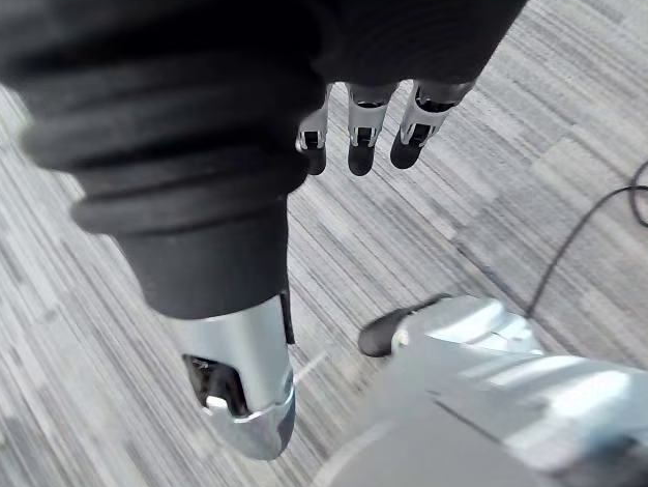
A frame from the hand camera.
How far back is the spot at pixel (x=624, y=132) relative to the spot at pixel (x=237, y=436), as seen by the camera? (Unit: centimeters) A rough figure will do.
by 51 cm

The spot at pixel (x=301, y=217) is how far from the camera? (Unit: centimeters) A rough figure will do.
The spot at pixel (x=301, y=217) sits about 68 cm away.

Roughly how far is the spot at pixel (x=237, y=436) from the spot at pixel (x=547, y=288) in the actual scene? (Unit: centimeters) A rough figure will do.
About 65 cm, straight-line.

I need the actual distance from the spot at pixel (x=301, y=217) to the spot at pixel (x=224, y=292), not the on-screen one. (Unit: centimeters) A rough figure will do.
approx 62 cm

Which has the lower depth value, the spot at pixel (x=547, y=288) or the spot at pixel (x=22, y=273)?
The spot at pixel (x=547, y=288), I think.

quick q: the spot at pixel (x=224, y=292) under 4 cm from the cam?
nope

